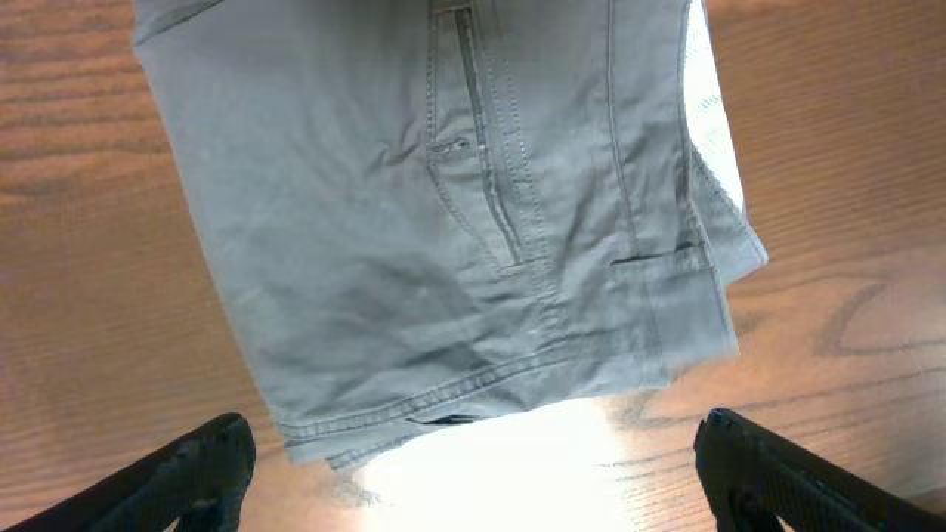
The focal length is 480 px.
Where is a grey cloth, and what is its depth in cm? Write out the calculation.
Location: (464, 198)
Endpoints: (201, 244), (722, 111)
Size in the image = √((722 - 201)² + (244 - 111)²) = 538 px
Real size ≈ 30.7 cm
Depth = focal length · real size / size in the image = 480 · 30.7 / 538 = 27.4 cm
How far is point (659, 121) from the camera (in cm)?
27.1
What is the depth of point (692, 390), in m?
0.32
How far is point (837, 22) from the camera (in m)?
0.28
